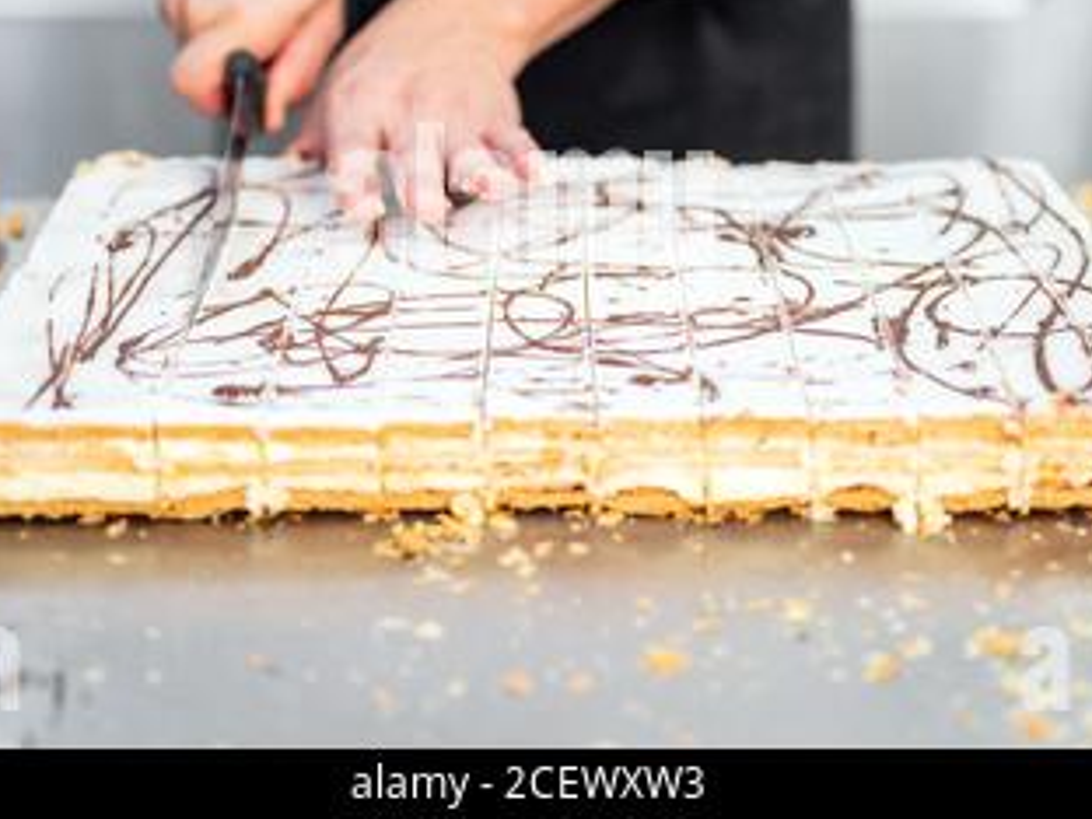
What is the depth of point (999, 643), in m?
1.020
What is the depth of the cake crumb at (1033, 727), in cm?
96.1
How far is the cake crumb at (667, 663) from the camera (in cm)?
100.6
